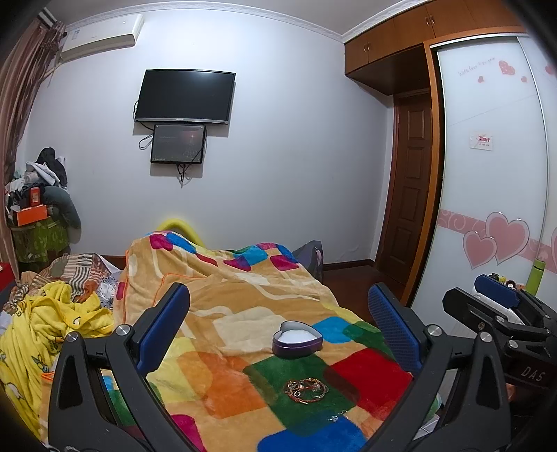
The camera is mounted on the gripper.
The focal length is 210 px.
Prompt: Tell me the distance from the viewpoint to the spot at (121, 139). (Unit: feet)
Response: About 4.0 ft

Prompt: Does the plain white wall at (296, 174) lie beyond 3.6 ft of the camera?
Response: Yes

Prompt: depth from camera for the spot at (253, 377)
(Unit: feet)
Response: About 1.0 ft

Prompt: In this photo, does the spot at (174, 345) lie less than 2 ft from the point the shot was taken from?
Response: Yes

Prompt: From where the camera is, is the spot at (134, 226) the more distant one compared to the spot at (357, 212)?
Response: No

